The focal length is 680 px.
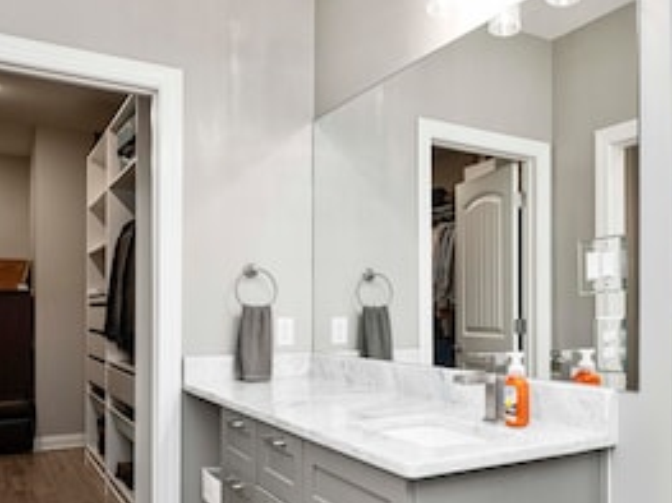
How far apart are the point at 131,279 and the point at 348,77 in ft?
6.83

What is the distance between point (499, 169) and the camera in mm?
2095

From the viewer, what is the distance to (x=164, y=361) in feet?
9.26

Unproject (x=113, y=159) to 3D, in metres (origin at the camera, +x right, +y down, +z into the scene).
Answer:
(-1.39, -0.58, 4.68)

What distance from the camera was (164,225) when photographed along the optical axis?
111 inches

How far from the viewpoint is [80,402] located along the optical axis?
6.07 meters

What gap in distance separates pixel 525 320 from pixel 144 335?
2.12 metres

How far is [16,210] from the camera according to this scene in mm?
6791

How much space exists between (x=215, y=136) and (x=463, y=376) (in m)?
1.52

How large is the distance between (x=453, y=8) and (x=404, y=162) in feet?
1.84

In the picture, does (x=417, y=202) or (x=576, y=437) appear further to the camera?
(x=417, y=202)

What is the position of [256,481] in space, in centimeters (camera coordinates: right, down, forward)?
(-22, 70, 205)

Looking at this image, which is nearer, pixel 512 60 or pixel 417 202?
pixel 512 60

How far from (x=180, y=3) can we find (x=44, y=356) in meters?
4.04

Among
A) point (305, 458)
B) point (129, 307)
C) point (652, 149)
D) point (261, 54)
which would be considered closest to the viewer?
point (652, 149)

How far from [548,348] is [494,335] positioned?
236 mm

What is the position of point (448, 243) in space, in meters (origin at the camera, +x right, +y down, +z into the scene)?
(0.39, -0.02, 2.27)

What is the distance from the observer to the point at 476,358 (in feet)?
6.80

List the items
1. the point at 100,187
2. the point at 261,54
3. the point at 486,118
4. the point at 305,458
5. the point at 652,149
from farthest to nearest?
the point at 100,187 > the point at 261,54 > the point at 486,118 > the point at 305,458 > the point at 652,149

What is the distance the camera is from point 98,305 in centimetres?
555

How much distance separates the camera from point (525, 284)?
195cm

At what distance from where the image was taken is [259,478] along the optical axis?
2027 mm

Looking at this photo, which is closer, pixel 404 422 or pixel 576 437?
pixel 576 437
